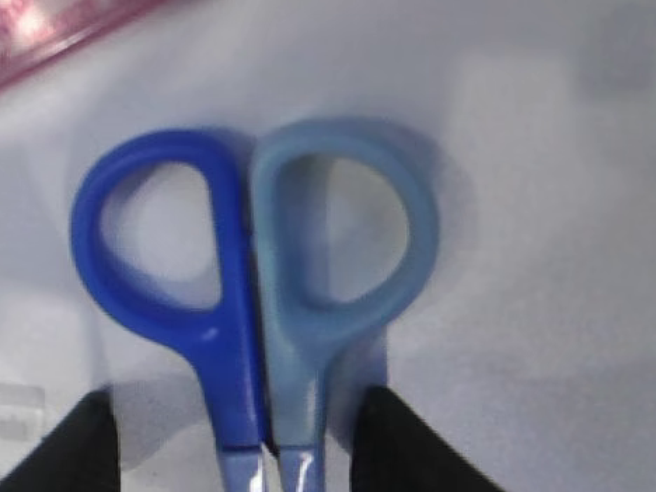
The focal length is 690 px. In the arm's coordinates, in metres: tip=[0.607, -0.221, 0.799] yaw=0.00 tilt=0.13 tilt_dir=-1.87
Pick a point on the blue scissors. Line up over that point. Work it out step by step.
Blue scissors: pixel (257, 320)
Going straight down, the gripper lands at: (231, 409)
Gap right in the picture ~ 0.004 m
Gap up in the picture ~ 0.021 m
Picture right, in the arm's axes = (cos(yaw), sin(yaw)) = (cos(0.00), sin(0.00)) = (1.000, 0.000)
Picture up, in the arm's axes = (-sin(yaw), cos(yaw)) = (0.000, 1.000)
Move = gap right * picture right + gap up * picture up = 0.004 * (1.000, 0.000) + 0.021 * (0.000, 1.000) = (0.004, 0.021) m
Goal = tip + move = (0.607, -0.221) + (0.004, 0.021) = (0.611, -0.200) m
Length of the move = sqrt(0.004**2 + 0.021**2) = 0.021 m
Lined up to begin with (within 0.02 m)? 0.021 >= 0.02, so no
